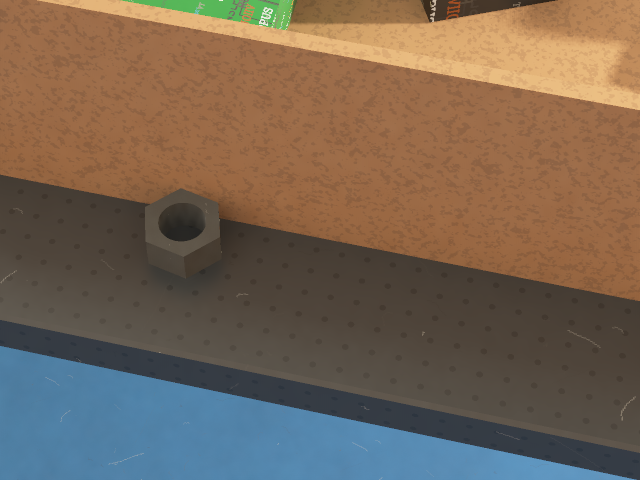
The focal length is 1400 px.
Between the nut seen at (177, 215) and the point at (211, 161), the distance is 0.036 m.
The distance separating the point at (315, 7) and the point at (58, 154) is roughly 0.162 m.
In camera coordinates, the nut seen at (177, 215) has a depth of 0.622 m.
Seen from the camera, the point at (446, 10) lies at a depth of 0.695 m.
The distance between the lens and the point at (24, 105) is 0.598 m.
